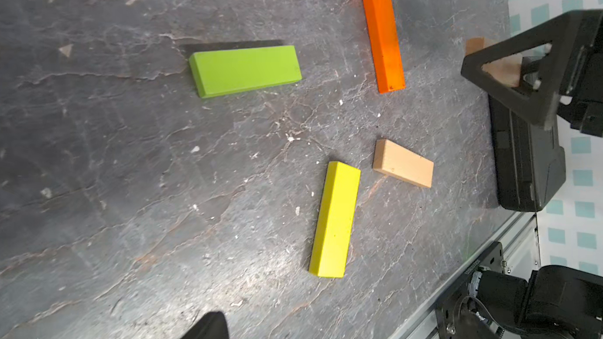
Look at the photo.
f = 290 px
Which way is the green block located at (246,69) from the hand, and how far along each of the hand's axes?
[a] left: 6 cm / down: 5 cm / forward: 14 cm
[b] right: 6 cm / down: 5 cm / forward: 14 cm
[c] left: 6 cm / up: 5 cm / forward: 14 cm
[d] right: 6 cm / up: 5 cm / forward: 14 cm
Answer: [c]
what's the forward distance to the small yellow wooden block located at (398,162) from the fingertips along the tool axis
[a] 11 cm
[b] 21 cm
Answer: [b]
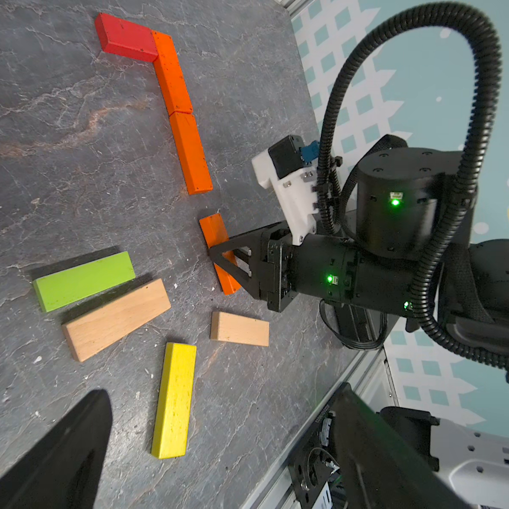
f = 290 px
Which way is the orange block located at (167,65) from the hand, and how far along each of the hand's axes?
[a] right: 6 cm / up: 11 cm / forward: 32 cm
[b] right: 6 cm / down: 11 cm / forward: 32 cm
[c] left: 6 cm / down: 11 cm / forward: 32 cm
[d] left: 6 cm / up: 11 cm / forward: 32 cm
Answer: [d]
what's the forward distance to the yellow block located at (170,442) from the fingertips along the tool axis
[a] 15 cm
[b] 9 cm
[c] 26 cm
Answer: [b]
